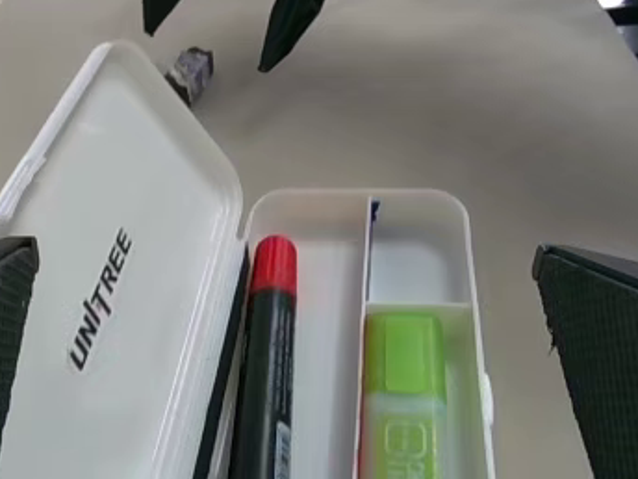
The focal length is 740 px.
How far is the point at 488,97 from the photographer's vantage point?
368 millimetres

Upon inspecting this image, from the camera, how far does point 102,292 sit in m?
0.212

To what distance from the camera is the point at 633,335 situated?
83 millimetres

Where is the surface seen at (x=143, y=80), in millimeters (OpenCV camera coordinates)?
(-62, -56, 254)

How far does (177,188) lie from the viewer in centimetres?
26.2

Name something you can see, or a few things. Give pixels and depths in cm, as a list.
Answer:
- red marker (260, 400): 22.8 cm

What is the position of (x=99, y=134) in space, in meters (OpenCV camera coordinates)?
(-0.071, -0.034, 0.229)

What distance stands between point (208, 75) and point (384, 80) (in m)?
0.094

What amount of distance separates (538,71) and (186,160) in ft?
0.668

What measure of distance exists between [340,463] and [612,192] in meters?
0.170

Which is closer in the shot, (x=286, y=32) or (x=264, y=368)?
(x=264, y=368)

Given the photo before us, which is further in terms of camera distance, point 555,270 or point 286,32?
point 286,32

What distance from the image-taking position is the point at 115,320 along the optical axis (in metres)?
0.214

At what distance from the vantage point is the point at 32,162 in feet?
0.635

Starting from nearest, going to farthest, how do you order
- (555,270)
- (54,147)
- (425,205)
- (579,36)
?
(555,270) → (54,147) → (425,205) → (579,36)

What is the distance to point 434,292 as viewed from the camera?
275mm

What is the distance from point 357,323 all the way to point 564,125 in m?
0.154

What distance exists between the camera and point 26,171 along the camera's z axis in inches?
7.52
